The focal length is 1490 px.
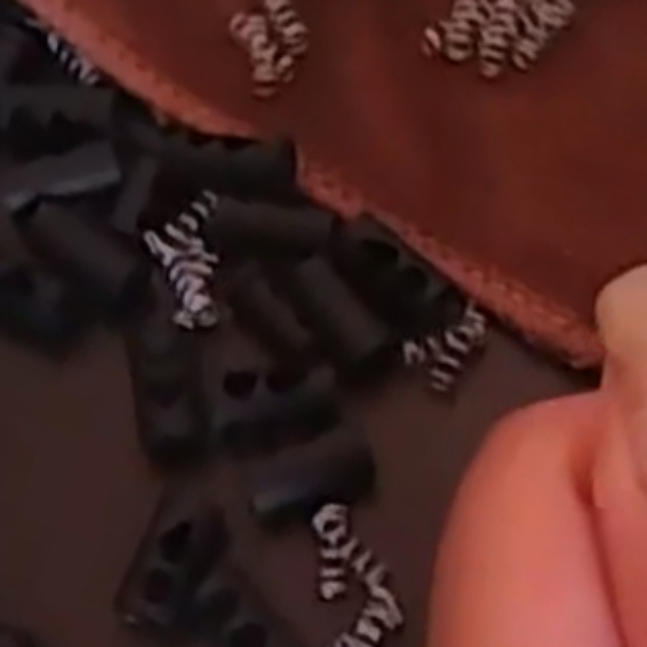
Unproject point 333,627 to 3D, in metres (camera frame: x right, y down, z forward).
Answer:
(0.001, 0.042, 0.203)

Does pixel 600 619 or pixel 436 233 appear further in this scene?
pixel 436 233

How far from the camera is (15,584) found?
0.220 metres

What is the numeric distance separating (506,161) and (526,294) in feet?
0.078

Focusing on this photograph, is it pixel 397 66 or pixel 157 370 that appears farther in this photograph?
pixel 397 66

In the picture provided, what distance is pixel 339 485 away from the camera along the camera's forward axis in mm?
210

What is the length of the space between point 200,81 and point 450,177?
4.4cm

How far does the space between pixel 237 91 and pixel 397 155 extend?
1.14 inches

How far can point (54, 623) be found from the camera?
21.6 cm

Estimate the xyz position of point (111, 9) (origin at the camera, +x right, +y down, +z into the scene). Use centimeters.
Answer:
(-3.4, -5.1, 24.8)

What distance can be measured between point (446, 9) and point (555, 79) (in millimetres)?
21

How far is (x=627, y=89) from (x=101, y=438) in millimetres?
100

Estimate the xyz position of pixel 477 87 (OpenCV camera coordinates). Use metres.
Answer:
(0.025, -0.038, 0.240)

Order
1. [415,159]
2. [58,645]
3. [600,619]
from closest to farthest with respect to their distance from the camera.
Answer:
[600,619] → [58,645] → [415,159]

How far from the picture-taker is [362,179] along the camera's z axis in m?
0.233

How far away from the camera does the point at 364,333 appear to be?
218 millimetres

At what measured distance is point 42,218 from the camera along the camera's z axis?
0.756 feet

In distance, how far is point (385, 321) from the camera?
0.218 m

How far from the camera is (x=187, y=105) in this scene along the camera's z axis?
242 mm

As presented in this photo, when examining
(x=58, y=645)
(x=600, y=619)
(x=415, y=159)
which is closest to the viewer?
(x=600, y=619)

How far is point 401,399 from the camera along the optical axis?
8.75 inches

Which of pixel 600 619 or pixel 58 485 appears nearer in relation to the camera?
pixel 600 619
